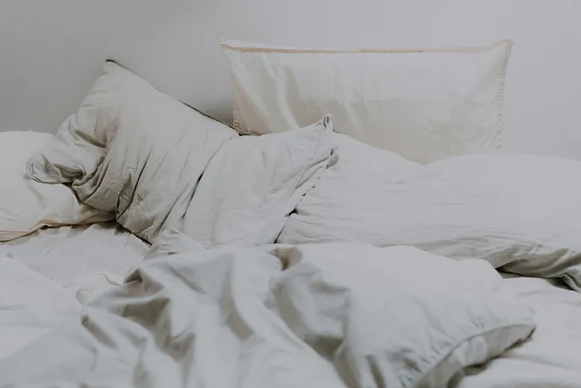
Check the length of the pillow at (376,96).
0.66 m

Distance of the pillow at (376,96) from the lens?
2.26 m

